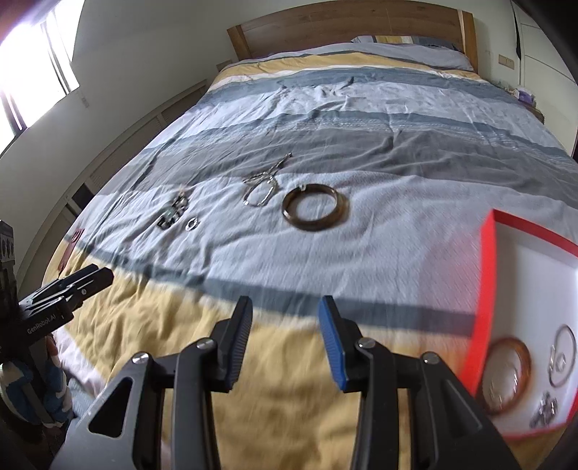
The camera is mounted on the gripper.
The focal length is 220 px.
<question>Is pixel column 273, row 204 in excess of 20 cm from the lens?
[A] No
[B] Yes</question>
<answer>[B] Yes</answer>
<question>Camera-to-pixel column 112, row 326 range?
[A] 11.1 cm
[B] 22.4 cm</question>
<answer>[B] 22.4 cm</answer>
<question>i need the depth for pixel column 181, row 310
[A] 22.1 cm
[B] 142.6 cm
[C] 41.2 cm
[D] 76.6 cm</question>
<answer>[A] 22.1 cm</answer>
